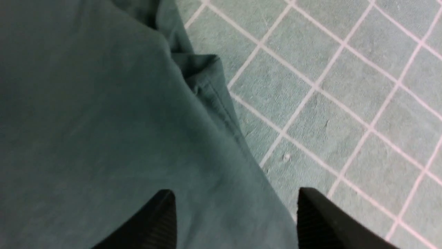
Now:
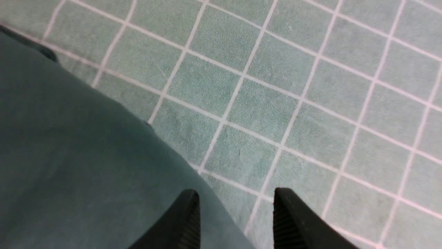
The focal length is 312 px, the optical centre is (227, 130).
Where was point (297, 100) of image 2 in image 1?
[393, 83]
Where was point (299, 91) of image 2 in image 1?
[396, 74]
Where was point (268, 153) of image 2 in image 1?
[356, 132]
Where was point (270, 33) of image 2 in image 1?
[378, 8]
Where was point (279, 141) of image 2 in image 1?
[369, 122]
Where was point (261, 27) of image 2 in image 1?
[370, 0]
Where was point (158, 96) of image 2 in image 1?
[255, 45]
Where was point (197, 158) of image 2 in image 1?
[280, 120]
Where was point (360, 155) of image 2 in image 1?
out of view
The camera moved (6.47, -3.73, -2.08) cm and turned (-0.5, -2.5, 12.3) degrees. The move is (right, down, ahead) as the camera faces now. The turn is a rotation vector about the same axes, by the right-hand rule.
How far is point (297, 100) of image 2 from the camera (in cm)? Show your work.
Same point in image 1: (393, 83)
Lens distortion: small
Without the rotation = (393, 83) rotated by (0.5, 2.5, -12.3) degrees = (396, 42)
Disparity in x = 396 - 297 = 99 px
Pixels from centre = 396 - 227 = 169 px
Depth = (focal length * move right - pixels from centre * move ahead) / disparity = (312 * 6.47 - 169 * (-2.08)) / 99 = (2018.64 - (-351.52)) / 99 = 2370.16 / 99 = 23.9 cm
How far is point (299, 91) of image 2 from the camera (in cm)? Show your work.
Same point in image 1: (396, 74)
Lens distortion: small
Without the rotation = (396, 74) rotated by (0.5, 2.5, -12.3) degrees = (398, 33)
Disparity in x = 398 - 299 = 99 px
Pixels from centre = 398 - 227 = 171 px
Depth = (focal length * move right - pixels from centre * move ahead) / disparity = (312 * 6.47 - 171 * (-2.08)) / 99 = (2018.64 - (-355.68)) / 99 = 2374.32 / 99 = 24.0 cm
